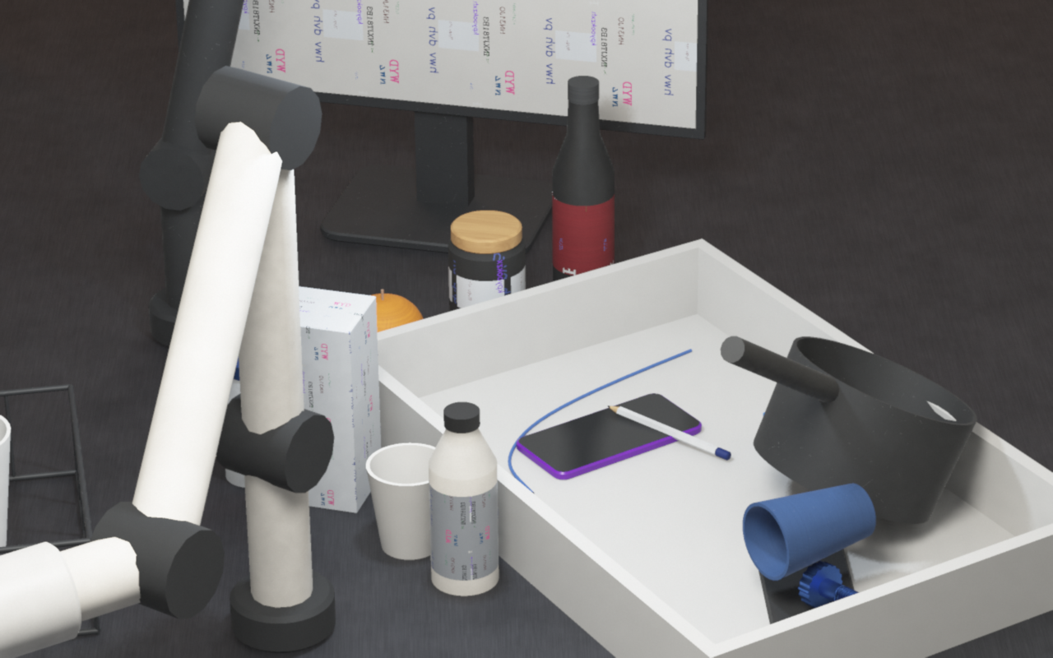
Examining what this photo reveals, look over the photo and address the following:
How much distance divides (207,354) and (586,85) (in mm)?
830

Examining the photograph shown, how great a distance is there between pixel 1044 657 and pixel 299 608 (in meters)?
0.602

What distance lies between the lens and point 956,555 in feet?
9.037

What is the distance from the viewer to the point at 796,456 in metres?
2.729

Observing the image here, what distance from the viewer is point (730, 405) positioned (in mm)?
2986

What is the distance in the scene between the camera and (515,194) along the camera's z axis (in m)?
3.369

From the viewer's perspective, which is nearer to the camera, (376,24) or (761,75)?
(376,24)

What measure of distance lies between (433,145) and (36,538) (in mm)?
718

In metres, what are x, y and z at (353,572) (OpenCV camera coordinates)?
(-0.146, 0.206, 2.744)

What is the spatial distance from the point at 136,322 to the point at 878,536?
791mm

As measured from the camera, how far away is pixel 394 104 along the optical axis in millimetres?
3300

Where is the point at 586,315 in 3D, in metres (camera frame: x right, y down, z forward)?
(0.056, -0.013, 3.072)

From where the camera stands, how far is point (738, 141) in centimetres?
350.3

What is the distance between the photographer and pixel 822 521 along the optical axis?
8.647ft

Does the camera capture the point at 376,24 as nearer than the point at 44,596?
No

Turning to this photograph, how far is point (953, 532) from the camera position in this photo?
2787 millimetres

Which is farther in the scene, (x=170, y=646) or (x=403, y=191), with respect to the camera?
(x=403, y=191)

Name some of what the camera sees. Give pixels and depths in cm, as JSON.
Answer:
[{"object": "cup", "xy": [805, 527], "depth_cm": 262.6}, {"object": "bolt", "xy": [823, 585], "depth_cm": 265.2}]
